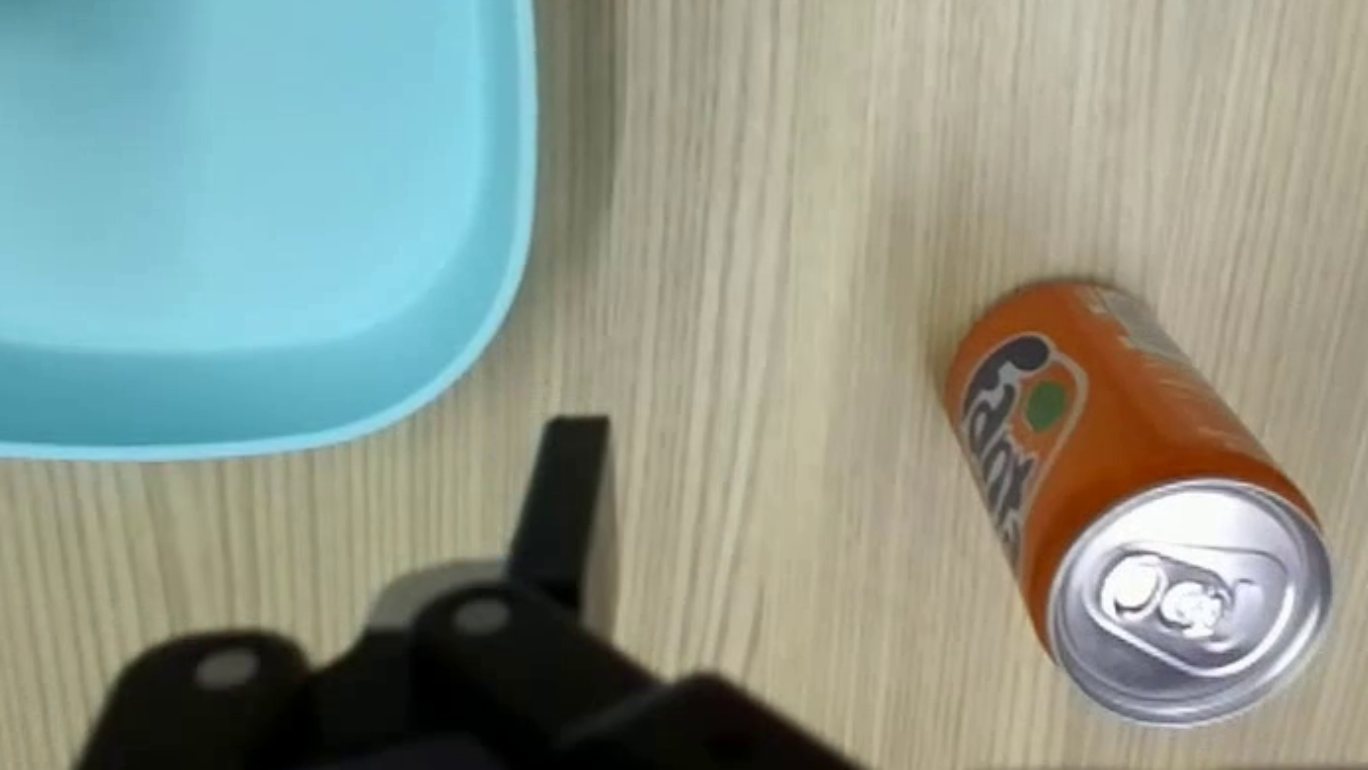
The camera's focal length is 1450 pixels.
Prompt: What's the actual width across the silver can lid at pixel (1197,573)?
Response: Approximately 5.2 centimetres.

